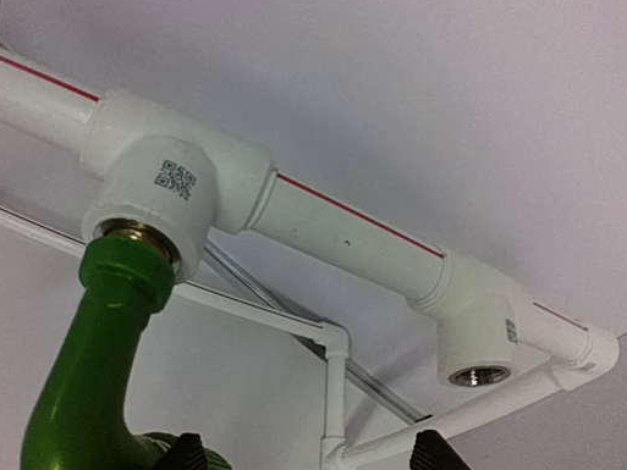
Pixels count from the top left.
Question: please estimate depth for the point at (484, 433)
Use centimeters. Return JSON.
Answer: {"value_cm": 52.3}

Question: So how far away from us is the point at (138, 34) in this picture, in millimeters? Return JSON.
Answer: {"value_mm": 504}

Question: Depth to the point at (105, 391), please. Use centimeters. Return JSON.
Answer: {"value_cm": 8.4}

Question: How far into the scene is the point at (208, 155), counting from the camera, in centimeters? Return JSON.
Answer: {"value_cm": 13.0}

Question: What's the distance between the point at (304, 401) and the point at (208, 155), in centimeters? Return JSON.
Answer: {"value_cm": 47.4}

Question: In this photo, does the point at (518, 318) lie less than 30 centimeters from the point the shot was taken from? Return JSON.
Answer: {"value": true}

